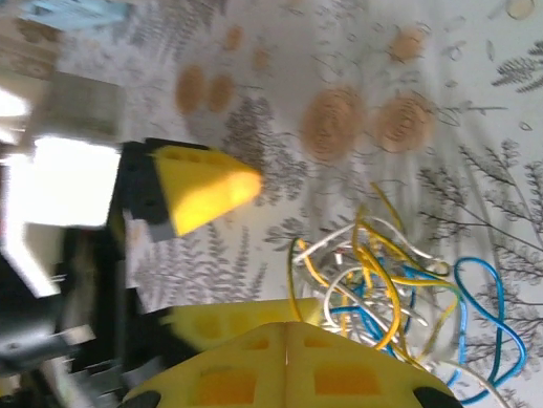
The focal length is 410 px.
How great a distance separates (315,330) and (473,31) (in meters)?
0.150

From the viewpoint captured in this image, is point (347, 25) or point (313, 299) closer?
point (313, 299)

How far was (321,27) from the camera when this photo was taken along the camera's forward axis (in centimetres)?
22.7

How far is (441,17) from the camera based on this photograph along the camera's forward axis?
0.583 feet

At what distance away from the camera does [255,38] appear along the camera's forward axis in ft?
0.876

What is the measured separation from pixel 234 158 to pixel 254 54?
0.231 feet

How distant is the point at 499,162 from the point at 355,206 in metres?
0.067

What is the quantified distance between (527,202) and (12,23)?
68.6 centimetres

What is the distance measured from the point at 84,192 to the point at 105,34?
38.6cm

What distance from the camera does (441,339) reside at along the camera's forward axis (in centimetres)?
16.6

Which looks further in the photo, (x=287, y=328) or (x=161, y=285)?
(x=161, y=285)

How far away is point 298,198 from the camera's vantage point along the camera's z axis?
22.7cm

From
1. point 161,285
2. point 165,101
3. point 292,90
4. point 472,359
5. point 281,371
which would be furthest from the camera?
point 165,101

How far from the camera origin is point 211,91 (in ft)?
0.971

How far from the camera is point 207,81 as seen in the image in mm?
301

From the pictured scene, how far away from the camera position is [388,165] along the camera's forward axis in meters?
0.190

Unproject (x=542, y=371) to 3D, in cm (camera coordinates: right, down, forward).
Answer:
(9.4, 5.8, 14.1)

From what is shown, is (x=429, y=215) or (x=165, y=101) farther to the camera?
(x=165, y=101)

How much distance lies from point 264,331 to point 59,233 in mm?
114

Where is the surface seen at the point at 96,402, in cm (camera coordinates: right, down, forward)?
(-6.7, 7.7, 16.1)

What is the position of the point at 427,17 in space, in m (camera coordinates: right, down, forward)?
(0.072, -0.086, 0.183)

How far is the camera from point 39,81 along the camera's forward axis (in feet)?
0.470

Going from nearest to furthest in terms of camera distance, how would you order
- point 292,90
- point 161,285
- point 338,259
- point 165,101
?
point 338,259, point 292,90, point 161,285, point 165,101
